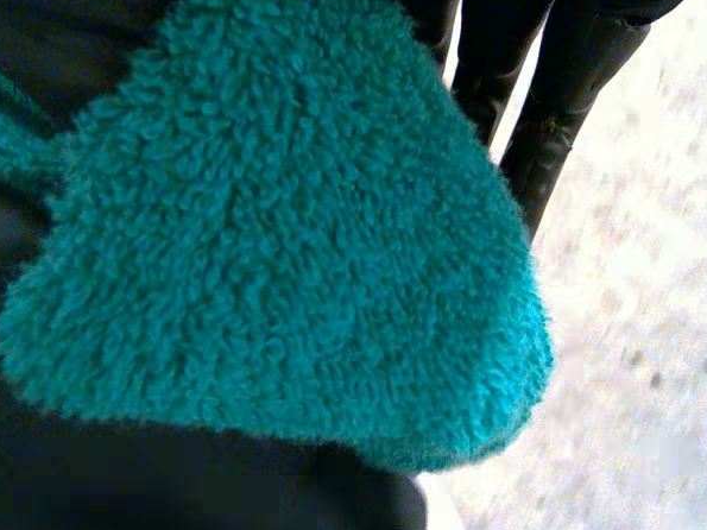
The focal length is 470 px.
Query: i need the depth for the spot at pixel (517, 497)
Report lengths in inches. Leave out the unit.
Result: 16.3
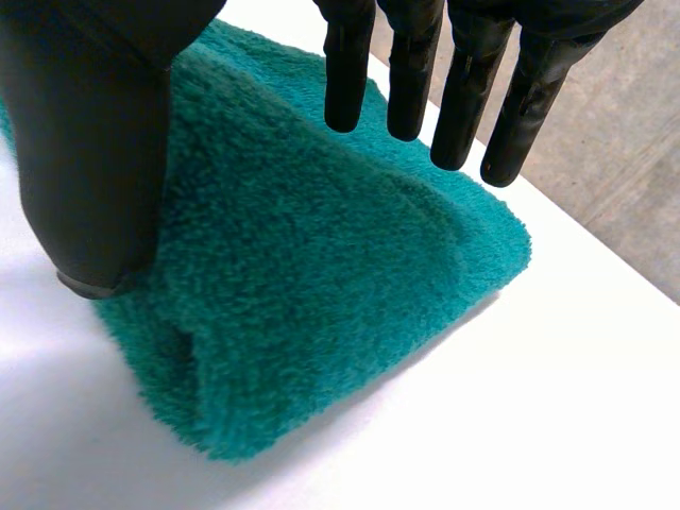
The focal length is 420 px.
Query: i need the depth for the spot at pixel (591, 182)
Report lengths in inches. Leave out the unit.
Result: 23.1
